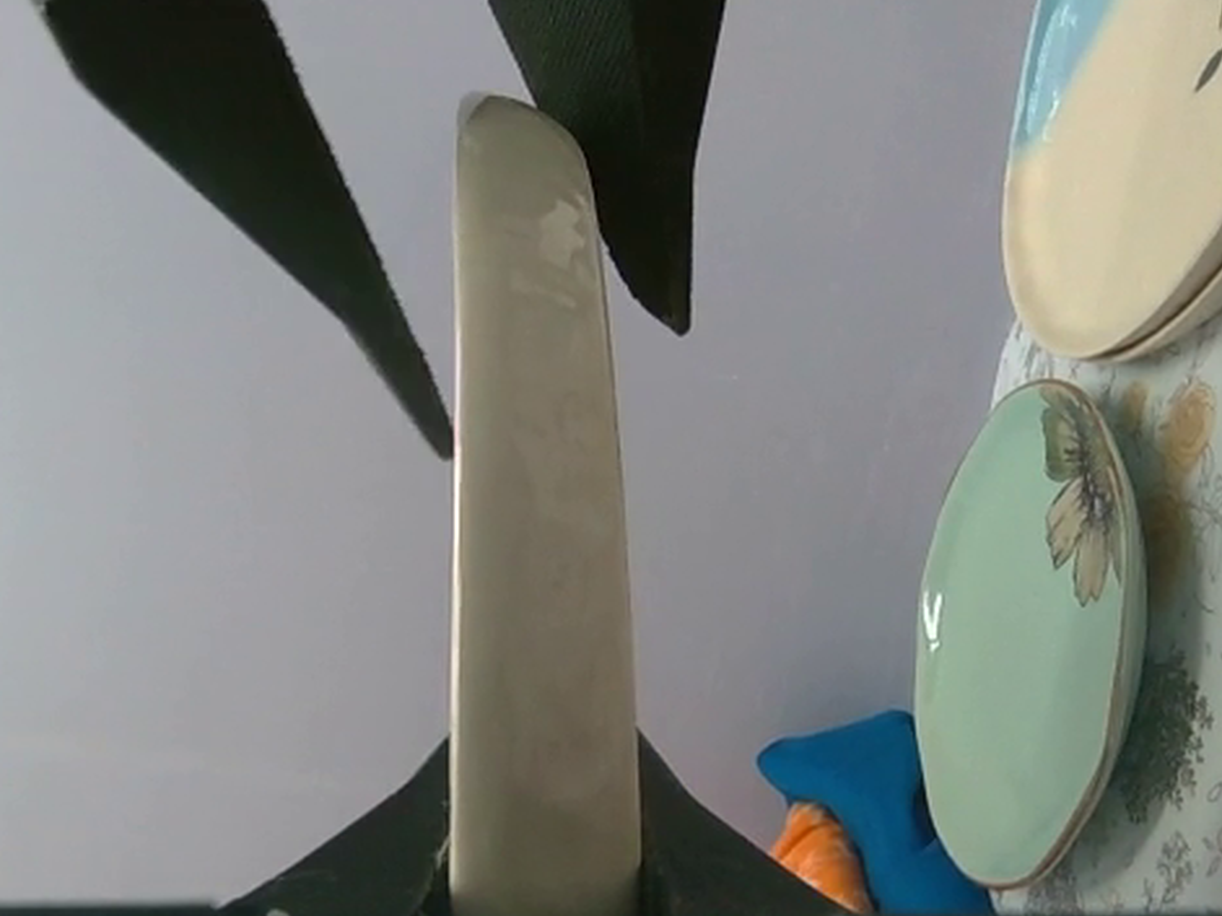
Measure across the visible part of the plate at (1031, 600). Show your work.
Real size ≈ 18.9 cm
Edge pixels: (1022, 884), (1039, 383)
Size in the image = √((1039 − 1022)² + (884 − 383)²) = 501 px
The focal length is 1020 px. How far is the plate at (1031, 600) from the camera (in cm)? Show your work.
Depth = focal length × real size ÷ size in the image = 1020 × 18.9 ÷ 501 = 38.5 cm
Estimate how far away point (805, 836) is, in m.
0.54
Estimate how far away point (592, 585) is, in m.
0.09
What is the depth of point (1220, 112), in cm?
29.4
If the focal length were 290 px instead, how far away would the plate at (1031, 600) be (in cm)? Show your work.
Depth = focal length × real size ÷ size in the image = 290 × 18.9 ÷ 501 = 10.9 cm
